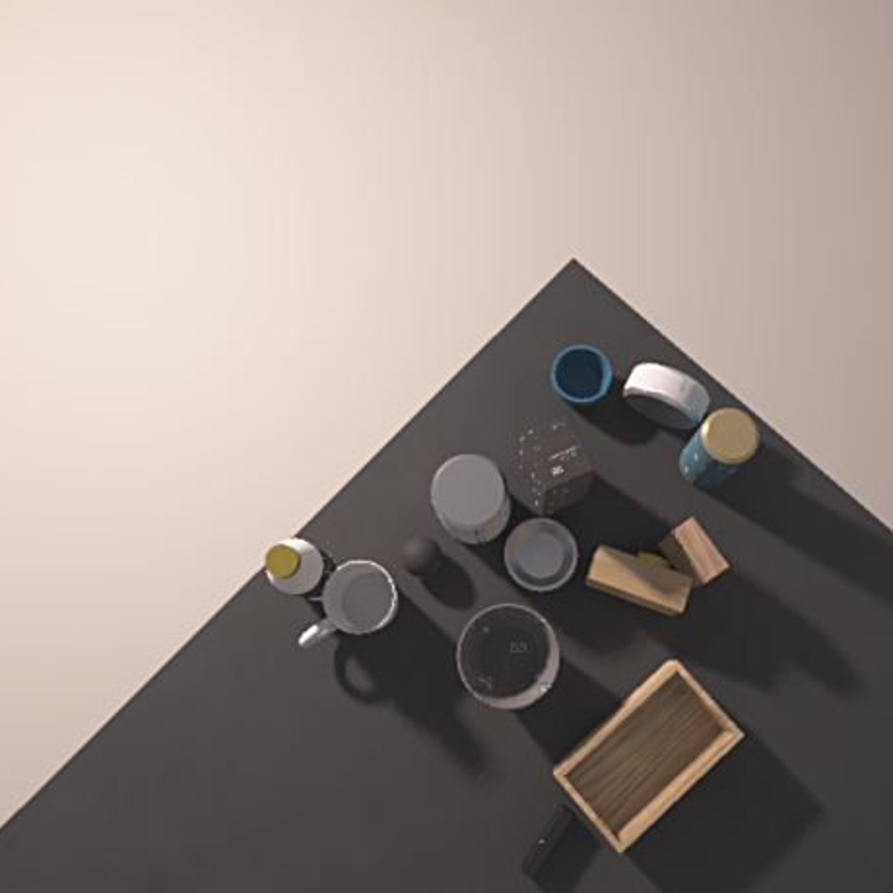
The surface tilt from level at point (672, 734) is 0 deg.
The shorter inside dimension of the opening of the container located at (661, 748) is 0.078 m.
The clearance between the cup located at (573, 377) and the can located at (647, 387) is 0.016 m.
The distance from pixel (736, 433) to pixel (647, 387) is 0.111 m.
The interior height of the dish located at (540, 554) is 0.009 m.
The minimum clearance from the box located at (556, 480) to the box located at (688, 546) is 0.090 m.
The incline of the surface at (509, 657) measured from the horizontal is 0 deg.
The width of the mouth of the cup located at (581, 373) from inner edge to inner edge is 0.057 m.
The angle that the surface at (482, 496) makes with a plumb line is 90 deg.
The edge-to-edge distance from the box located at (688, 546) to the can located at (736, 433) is 0.052 m.
